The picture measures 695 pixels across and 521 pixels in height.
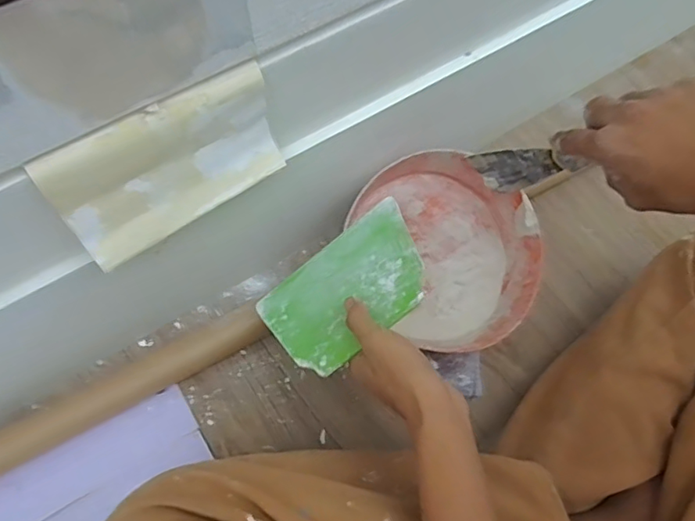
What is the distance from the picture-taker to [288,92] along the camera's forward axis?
88.4 centimetres

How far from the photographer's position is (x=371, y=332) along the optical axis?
433 mm

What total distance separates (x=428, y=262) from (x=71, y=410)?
423 millimetres

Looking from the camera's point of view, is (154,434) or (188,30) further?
(154,434)

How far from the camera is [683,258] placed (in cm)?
51.9

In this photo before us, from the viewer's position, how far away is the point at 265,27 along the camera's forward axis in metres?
0.383

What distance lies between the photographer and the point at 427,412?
39.5cm

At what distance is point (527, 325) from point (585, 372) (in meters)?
0.134

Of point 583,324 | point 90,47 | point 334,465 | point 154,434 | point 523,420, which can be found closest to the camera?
point 90,47

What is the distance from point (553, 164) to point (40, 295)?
20.51 inches

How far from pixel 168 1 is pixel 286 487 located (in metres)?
0.322

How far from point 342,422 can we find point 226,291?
0.665ft

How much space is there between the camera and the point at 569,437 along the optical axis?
478 millimetres

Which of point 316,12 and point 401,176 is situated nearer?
point 316,12

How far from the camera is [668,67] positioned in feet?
2.655

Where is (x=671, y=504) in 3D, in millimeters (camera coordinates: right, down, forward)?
(270, 203, 445)

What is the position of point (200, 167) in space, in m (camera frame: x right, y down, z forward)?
(-0.117, -0.073, 0.441)

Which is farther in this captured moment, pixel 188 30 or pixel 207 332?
pixel 207 332

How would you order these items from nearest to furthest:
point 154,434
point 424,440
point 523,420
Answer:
point 424,440 < point 523,420 < point 154,434

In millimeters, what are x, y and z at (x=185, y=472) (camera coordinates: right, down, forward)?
(-112, 148, 372)

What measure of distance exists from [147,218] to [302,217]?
258 millimetres

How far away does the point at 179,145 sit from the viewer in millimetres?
412

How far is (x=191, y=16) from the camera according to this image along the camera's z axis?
0.341 m
